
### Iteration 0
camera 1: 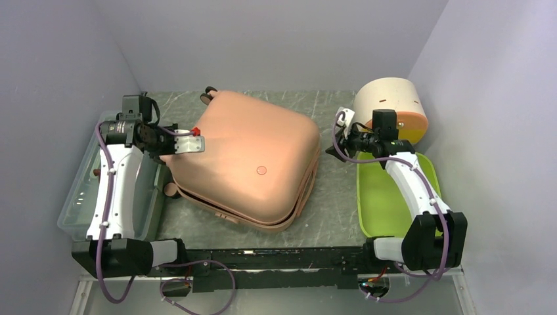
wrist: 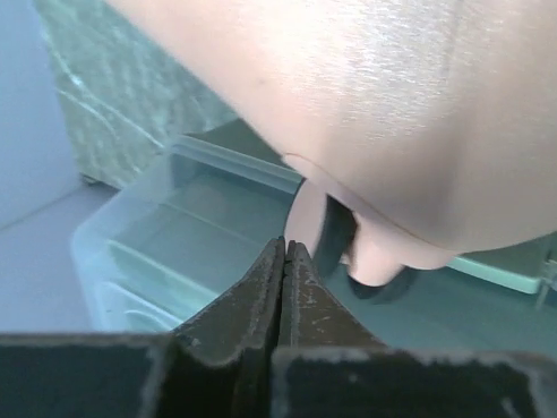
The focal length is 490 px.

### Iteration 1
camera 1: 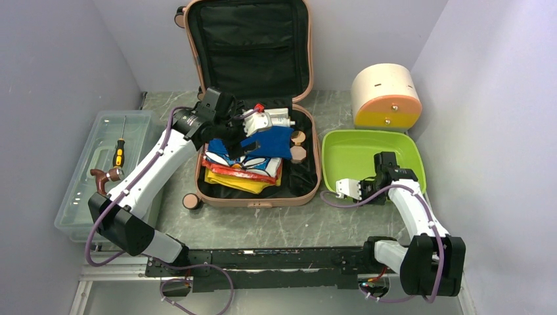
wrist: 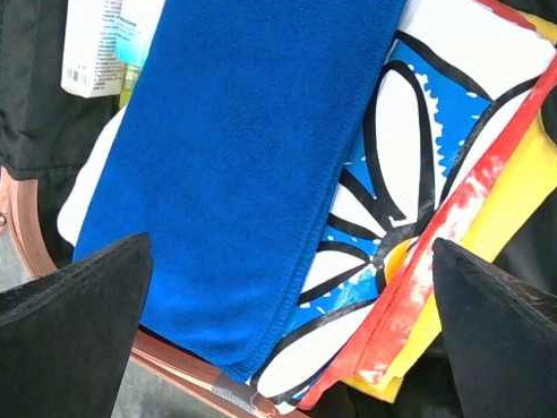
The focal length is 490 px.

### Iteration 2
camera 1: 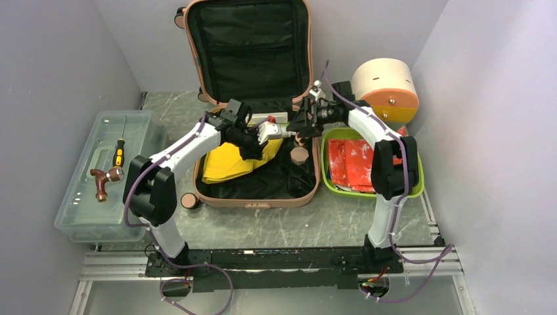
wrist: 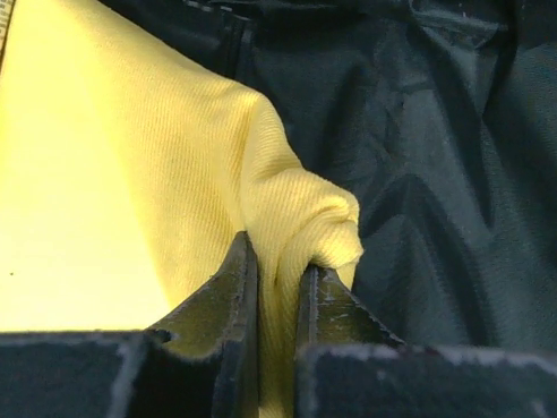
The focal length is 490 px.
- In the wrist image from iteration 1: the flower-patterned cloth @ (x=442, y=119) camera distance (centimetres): 23.8
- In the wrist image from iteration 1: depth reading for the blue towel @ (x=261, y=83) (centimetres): 27.9
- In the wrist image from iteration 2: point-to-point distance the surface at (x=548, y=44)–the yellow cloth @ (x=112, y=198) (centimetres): 19.4
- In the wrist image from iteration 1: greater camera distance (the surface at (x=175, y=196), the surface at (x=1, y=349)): surface at (x=175, y=196)
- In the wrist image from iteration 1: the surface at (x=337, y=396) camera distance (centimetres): 32.9
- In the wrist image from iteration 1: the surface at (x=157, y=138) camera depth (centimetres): 30.7
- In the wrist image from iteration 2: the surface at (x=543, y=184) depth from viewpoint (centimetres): 21.3
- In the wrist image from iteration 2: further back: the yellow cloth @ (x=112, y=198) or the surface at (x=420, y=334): surface at (x=420, y=334)
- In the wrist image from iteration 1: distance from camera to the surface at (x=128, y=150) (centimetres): 31.5
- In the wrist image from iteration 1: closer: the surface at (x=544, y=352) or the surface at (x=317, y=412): surface at (x=544, y=352)
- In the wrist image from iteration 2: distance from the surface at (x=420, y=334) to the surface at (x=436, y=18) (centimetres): 15.6
